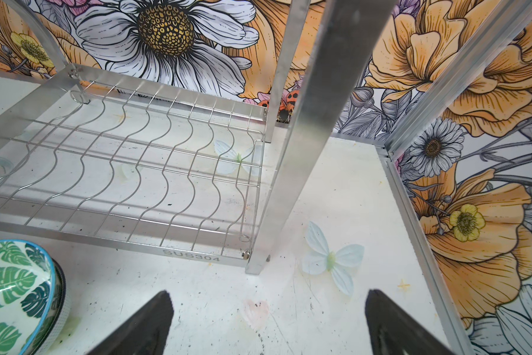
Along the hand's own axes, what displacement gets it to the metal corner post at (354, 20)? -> Right by 29 millimeters, up by 104 millimeters, forward by 19 millimeters
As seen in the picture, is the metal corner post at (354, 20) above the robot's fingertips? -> Yes
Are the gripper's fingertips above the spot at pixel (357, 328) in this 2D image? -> Yes
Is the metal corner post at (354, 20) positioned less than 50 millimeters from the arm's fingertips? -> No
